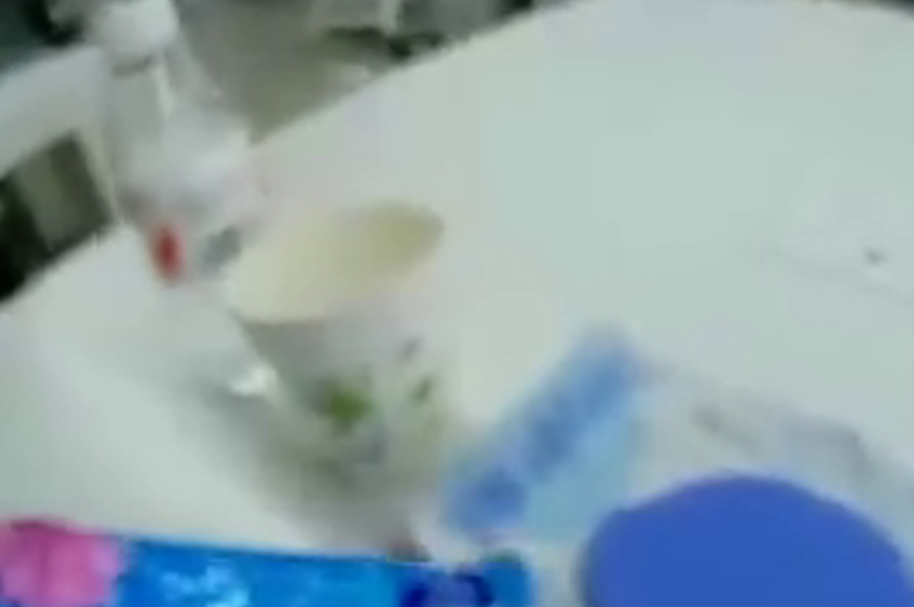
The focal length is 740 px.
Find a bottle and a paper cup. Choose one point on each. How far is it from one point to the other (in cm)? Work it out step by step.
Bottle: at (184, 174), depth: about 24.9 cm
Paper cup: at (329, 284), depth: about 25.8 cm
Offset across the image: about 7.1 cm
Depth offset = 25.8 - 24.9 = 0.9 cm
Total distance = sqrt(offset across the image^2 + depth offset^2) = sqrt(7.1^2 + 0.9^2) = 7.2 cm
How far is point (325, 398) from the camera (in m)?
0.231
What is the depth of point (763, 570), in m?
0.190
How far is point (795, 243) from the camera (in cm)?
32.9
